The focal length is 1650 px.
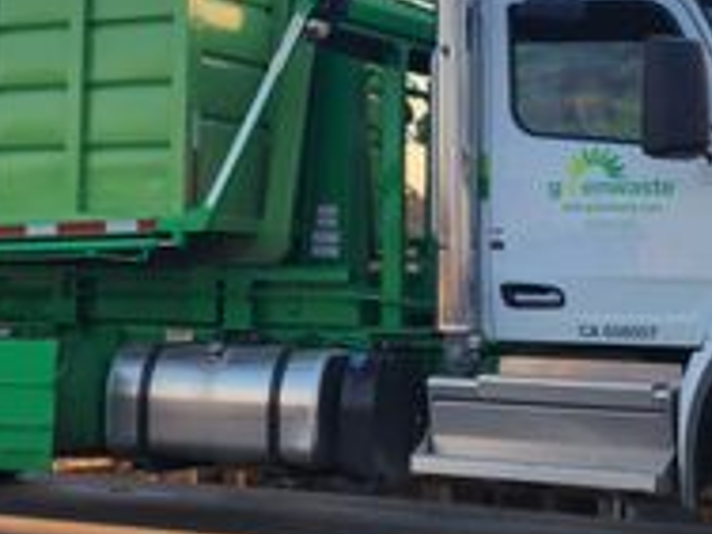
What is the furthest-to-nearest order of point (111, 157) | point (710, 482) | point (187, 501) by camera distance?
point (187, 501) → point (111, 157) → point (710, 482)

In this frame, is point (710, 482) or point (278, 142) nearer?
point (710, 482)

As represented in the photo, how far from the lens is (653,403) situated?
6.47 meters

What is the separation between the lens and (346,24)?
303 inches

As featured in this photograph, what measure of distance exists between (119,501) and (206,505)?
20.0 inches

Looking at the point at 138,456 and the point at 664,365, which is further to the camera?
the point at 138,456

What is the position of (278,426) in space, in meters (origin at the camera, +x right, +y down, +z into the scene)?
(-0.35, 0.71, 7.46)

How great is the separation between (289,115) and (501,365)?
1.77m

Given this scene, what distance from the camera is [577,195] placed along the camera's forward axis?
6.76 m

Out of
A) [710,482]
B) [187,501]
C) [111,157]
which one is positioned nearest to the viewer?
[710,482]

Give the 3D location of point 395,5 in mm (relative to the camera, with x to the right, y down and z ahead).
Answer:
(190, -1271, 8017)

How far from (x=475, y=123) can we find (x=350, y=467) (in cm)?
164

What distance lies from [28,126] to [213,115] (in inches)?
37.0

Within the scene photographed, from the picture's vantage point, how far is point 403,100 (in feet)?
26.0

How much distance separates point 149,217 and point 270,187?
64cm

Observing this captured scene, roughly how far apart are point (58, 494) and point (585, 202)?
4.32 metres

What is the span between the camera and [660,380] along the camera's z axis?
6555 millimetres

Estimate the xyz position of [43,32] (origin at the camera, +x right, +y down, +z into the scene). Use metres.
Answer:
(-1.51, -1.14, 7.88)

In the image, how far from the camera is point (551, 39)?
22.5ft

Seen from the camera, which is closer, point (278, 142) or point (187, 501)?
point (278, 142)

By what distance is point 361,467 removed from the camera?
7.32 m

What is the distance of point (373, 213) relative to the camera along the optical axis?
8052 millimetres

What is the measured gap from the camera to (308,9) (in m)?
7.72
